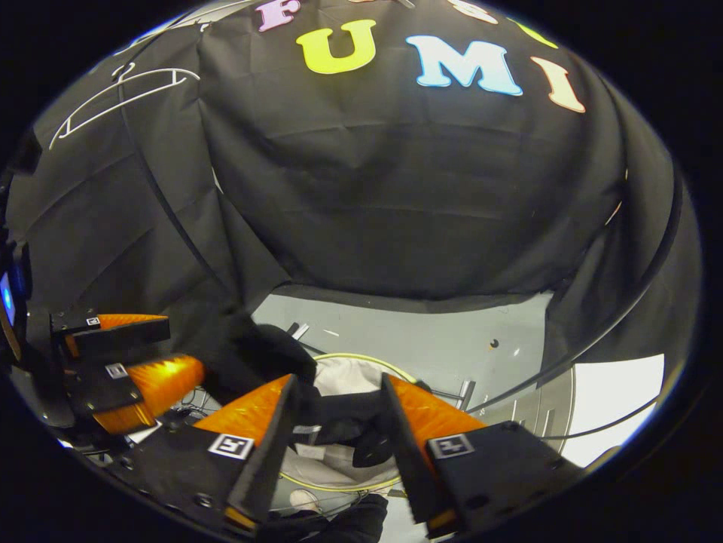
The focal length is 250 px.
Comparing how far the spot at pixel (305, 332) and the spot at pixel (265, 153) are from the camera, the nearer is the spot at pixel (265, 153).
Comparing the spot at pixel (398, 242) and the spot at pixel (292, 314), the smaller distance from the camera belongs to the spot at pixel (398, 242).
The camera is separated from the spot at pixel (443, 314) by 109.0cm.
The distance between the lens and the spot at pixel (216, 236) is 89.6cm.
